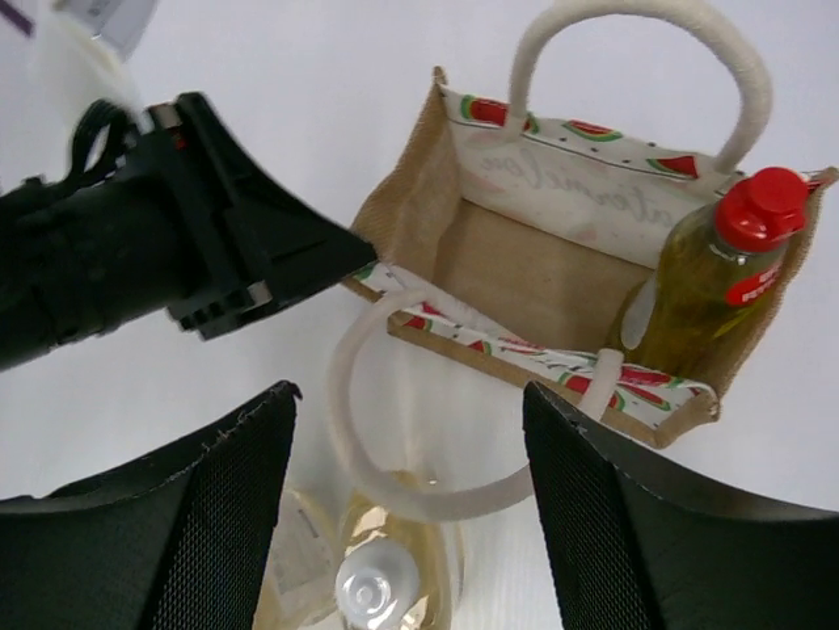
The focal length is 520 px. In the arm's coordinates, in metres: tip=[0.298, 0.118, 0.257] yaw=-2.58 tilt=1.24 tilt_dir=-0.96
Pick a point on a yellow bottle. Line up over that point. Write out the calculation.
Yellow bottle: pixel (715, 276)
Where the gripper would land: (458, 464)
Error right in the image ≈ 0.128 m
Error up in the image ≈ 0.066 m
Image right, in the arm's axes = (cos(yaw), sin(yaw)) = (cos(-2.58), sin(-2.58)) = (-0.846, -0.533)
Image up, in the arm's axes = (-sin(yaw), cos(yaw)) = (0.533, -0.846)
Move = error right · image right + error up · image up = 0.128 · (-0.846, -0.533) + 0.066 · (0.533, -0.846) = (-0.073, -0.124) m
Goal = tip + move = (0.298, 0.118) + (-0.073, -0.124) = (0.225, -0.006) m
Distance to move = √((-0.073)² + (-0.124)²) = 0.144 m
Lined up to begin with (within 0.02 m)? 0.144 ≥ 0.02, so no
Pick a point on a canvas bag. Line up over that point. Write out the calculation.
Canvas bag: pixel (452, 193)
Where the gripper would land: (458, 464)
Error right in the image ≈ 0.005 m
Error up in the image ≈ 0.182 m
Image right, in the arm's axes = (cos(yaw), sin(yaw)) = (cos(-2.58), sin(-2.58)) = (-0.846, -0.533)
Image up, in the arm's axes = (-sin(yaw), cos(yaw)) = (0.533, -0.846)
Move = error right · image right + error up · image up = 0.005 · (-0.846, -0.533) + 0.182 · (0.533, -0.846) = (0.093, -0.157) m
Goal = tip + move = (0.298, 0.118) + (0.093, -0.157) = (0.391, -0.039) m
Distance to move = √(0.093² + (-0.157)²) = 0.182 m
Lined up to begin with (within 0.02 m)? 0.182 ≥ 0.02, so no
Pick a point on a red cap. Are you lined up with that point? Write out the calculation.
Red cap: pixel (762, 210)
Where the gripper would land: (458, 464)
Error right in the image ≈ 0.134 m
Error up in the image ≈ 0.078 m
Image right, in the arm's axes = (cos(yaw), sin(yaw)) = (cos(-2.58), sin(-2.58)) = (-0.846, -0.533)
Image up, in the arm's axes = (-sin(yaw), cos(yaw)) = (0.533, -0.846)
Move = error right · image right + error up · image up = 0.134 · (-0.846, -0.533) + 0.078 · (0.533, -0.846) = (-0.072, -0.137) m
Goal = tip + move = (0.298, 0.118) + (-0.072, -0.137) = (0.226, -0.019) m
Distance to move = √((-0.072)² + (-0.137)²) = 0.155 m
Lined up (within 0.02 m)? 0.155 ≥ 0.02, so no
